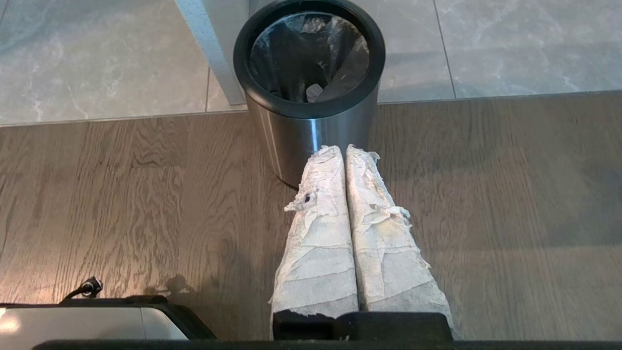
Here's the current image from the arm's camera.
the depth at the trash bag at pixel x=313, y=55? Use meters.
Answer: It's about 0.581 meters away.
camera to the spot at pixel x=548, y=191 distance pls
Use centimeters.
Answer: 71.4 centimeters.
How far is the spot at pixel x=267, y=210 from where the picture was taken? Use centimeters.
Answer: The depth is 71.4 centimeters.
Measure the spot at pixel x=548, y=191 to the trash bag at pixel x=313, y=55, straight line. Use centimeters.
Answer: Close to 59.8 centimeters.
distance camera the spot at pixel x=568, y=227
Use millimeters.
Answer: It's 685 millimeters away.
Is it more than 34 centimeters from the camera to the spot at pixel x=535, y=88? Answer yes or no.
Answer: yes
